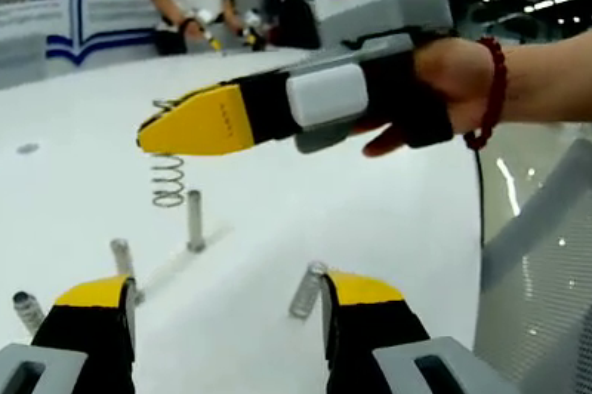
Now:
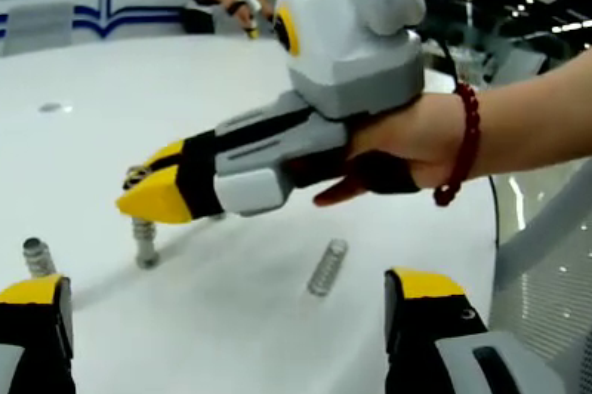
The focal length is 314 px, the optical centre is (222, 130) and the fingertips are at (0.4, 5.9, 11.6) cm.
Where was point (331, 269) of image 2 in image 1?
[311, 291]
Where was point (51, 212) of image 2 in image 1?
[39, 259]
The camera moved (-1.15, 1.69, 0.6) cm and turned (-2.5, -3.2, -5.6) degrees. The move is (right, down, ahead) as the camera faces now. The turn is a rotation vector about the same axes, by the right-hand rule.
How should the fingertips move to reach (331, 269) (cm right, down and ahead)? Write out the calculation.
In image 1: (311, 291)
Lens distortion: too large to triangulate
Estimated depth ≈ 20.2 cm
Right of the camera ≈ 7.9 cm
Down from the camera ≈ 10.1 cm
Offset = (right, down, depth) - fingertips = (7.9, 10.1, 20.2) - (0.4, 5.9, 11.6) = (7.5, 4.2, 8.6) cm
Between the fingers? no
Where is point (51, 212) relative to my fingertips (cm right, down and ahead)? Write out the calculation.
In image 1: (39, 259)
Lens distortion: too large to triangulate
Estimated depth ≈ 24.2 cm
Right of the camera ≈ -15.2 cm
Down from the camera ≈ 7.3 cm
Offset = (right, down, depth) - fingertips = (-15.2, 7.3, 24.2) - (0.4, 5.9, 11.6) = (-15.6, 1.4, 12.6) cm
Between the fingers? no
